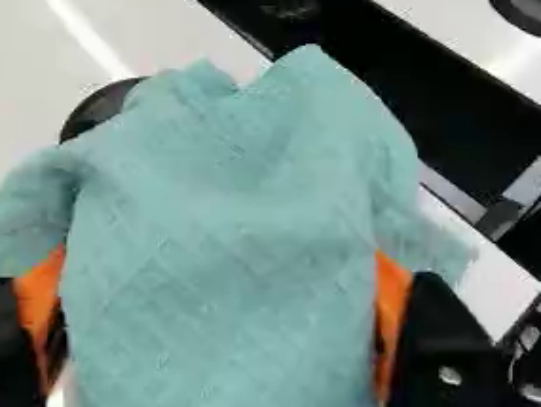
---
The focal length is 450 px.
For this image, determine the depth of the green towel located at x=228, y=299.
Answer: About 12.7cm
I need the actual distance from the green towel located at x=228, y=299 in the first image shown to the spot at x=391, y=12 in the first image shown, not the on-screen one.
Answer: About 25.2cm
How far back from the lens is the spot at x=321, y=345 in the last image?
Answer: About 13.1cm
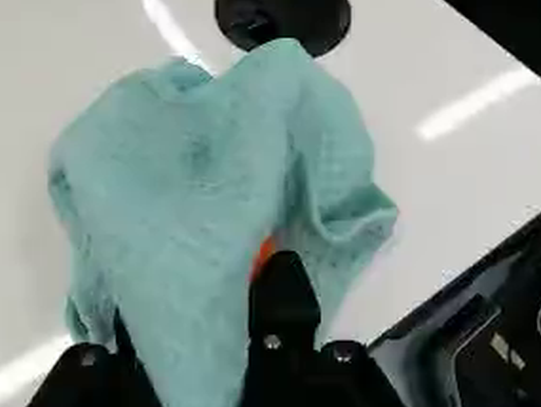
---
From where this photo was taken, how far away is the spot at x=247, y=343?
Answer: About 13.1cm
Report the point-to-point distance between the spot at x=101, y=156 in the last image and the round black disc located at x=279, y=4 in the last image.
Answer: About 19.7cm
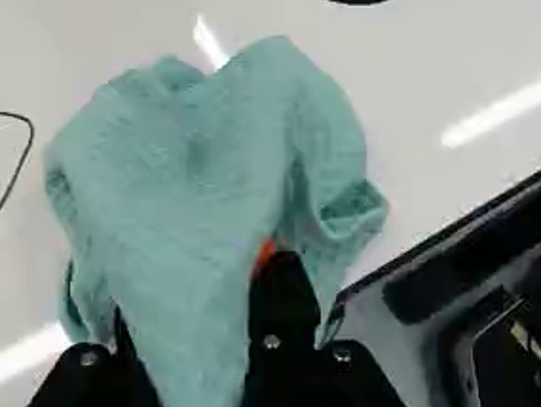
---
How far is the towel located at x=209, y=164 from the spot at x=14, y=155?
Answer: About 14.1cm
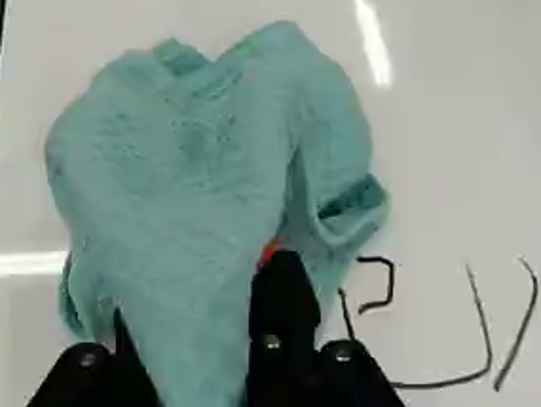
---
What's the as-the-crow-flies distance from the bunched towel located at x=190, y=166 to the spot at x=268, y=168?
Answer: About 2.7cm
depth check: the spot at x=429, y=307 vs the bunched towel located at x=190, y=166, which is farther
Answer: The spot at x=429, y=307
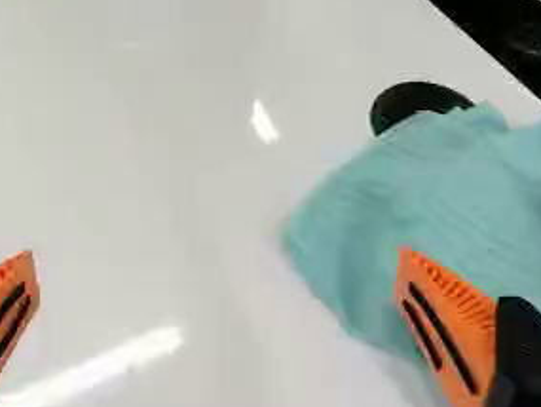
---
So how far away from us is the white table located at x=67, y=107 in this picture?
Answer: About 33.5cm
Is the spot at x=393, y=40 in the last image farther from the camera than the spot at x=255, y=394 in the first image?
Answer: Yes
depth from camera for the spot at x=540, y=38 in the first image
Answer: About 30.3cm
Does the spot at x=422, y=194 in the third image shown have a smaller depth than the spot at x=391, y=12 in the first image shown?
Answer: Yes
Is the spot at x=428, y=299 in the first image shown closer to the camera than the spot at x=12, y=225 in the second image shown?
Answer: Yes
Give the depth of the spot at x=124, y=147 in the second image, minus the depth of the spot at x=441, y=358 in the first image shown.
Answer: 3.0cm
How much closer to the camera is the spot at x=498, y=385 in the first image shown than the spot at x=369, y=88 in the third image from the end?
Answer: 15.1cm
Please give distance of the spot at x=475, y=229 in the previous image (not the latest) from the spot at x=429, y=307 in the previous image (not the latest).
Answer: About 4.6cm
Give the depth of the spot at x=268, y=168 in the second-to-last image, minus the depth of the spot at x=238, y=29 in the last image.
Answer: -24.4cm
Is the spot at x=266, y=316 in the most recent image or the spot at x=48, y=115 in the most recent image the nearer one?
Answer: The spot at x=266, y=316 in the most recent image
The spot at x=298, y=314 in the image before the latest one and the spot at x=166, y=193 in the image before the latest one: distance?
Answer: About 5.5cm
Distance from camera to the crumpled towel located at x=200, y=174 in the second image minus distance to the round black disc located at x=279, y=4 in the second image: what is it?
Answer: About -14.1cm
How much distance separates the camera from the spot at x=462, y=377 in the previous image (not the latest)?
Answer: About 21.3cm
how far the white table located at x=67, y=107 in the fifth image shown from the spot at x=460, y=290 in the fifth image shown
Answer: About 30.1cm
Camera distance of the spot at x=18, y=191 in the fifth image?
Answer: About 29.7cm
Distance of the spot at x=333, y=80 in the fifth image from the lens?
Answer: About 37.4cm
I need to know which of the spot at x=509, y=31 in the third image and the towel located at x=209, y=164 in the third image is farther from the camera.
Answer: The spot at x=509, y=31 in the third image
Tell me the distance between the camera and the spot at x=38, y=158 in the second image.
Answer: About 22.8cm
